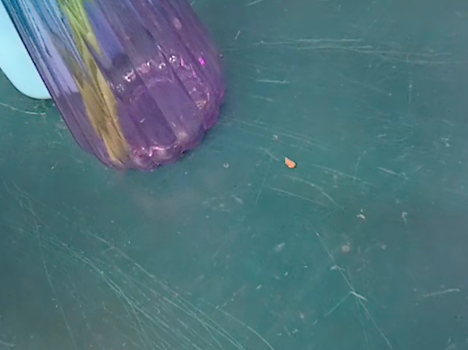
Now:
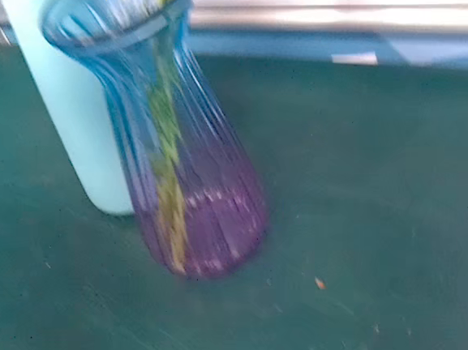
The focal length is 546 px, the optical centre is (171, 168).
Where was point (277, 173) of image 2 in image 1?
[240, 28]
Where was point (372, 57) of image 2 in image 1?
out of view
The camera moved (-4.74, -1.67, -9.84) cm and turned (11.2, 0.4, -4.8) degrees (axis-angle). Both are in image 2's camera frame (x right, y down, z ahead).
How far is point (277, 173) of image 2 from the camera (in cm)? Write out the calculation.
In image 1: (240, 28)
Lens distortion: small, but non-square pixels can throw off triangulation
Depth: about 51.9 cm
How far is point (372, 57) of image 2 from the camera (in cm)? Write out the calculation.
In image 1: out of view, so can't triangulate
Depth: about 58.2 cm
